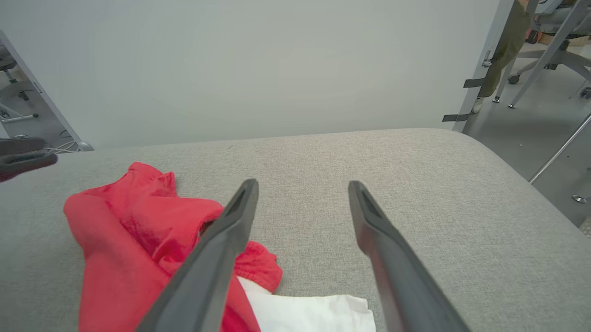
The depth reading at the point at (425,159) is 351 mm.
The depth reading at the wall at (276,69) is 546 mm.
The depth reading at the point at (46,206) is 316 mm.
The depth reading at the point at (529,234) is 236 mm.
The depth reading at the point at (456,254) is 223 mm.
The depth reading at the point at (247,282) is 197 mm.
